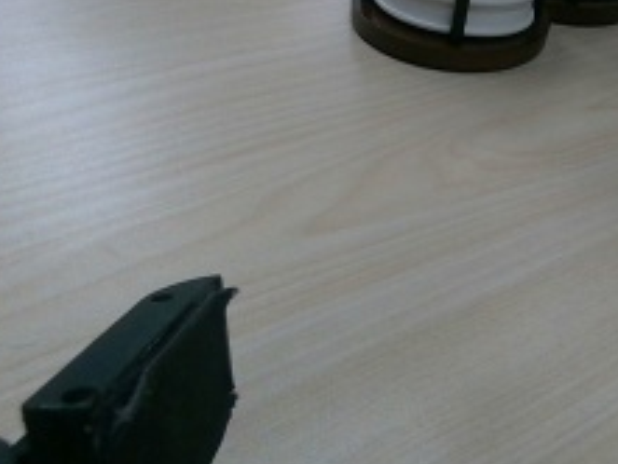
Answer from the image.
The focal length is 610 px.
<question>Please report the distance between the lens and the spot at (487, 57).</question>
<answer>28.8 cm</answer>
<question>What's the depth to the spot at (292, 448)?</question>
<answer>15.0 cm</answer>
<question>What's the length of the vector from the spot at (513, 233) to the spot at (272, 320)?</question>
<answer>9.1 cm</answer>
<question>Tell me how far into the scene the spot at (513, 233) sits, measured from the camera.</question>
<answer>20.9 cm</answer>
<question>Which lies at the greater depth: the spot at (74, 132) or the spot at (272, 320)?</question>
<answer>the spot at (74, 132)</answer>
